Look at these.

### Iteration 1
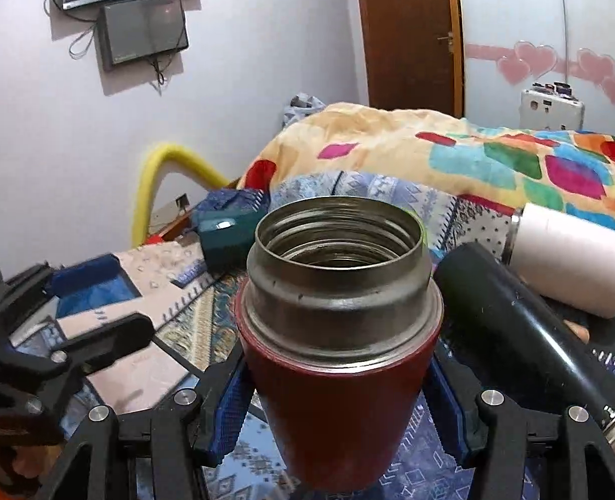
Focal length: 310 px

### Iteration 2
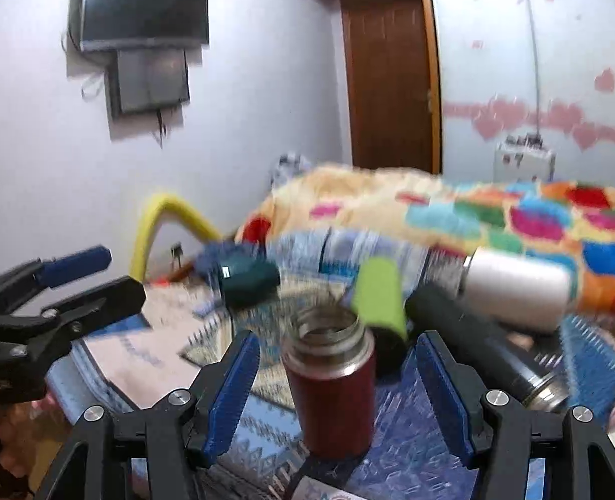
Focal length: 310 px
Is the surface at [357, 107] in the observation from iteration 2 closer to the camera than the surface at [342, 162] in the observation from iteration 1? No.
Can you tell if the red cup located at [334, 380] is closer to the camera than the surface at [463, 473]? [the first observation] Yes.
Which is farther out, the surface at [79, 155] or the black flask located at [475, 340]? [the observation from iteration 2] surface at [79, 155]
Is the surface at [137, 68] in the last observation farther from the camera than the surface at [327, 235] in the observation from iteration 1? Yes.
